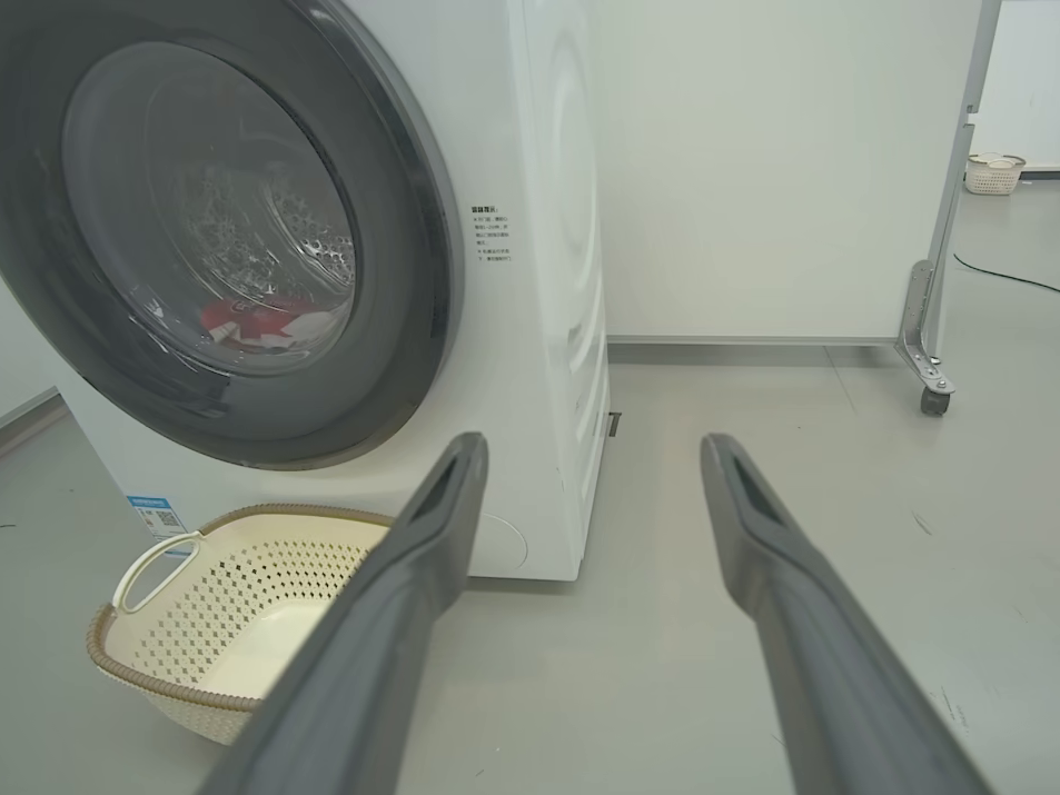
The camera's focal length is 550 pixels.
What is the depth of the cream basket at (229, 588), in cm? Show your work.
Physical span: about 23.7 cm
Edges: (148, 698), (291, 505)
Apparent span = sqrt((291 - 148)^2 + (698 - 505)^2) = 240 px
Depth = focal length * physical span / apparent span = 550 * 23.7 / 240 = 54.3 cm
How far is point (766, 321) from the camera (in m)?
1.031
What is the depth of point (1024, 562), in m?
0.634
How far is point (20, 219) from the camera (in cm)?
44.1
